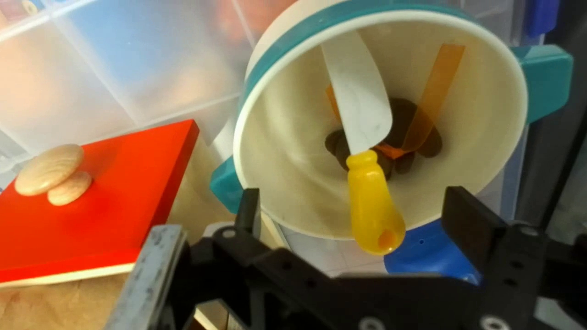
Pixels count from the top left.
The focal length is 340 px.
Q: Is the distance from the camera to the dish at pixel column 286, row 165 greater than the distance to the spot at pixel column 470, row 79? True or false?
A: true
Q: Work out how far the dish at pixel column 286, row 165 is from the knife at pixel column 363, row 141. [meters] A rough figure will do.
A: 0.06
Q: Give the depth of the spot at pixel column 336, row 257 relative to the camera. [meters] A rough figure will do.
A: 0.32
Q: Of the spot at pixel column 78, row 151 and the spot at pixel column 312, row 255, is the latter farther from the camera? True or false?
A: true
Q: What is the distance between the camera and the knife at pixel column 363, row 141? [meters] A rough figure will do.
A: 0.17
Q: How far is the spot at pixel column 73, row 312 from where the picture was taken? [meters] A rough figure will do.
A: 0.14
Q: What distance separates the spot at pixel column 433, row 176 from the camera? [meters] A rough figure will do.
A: 0.19
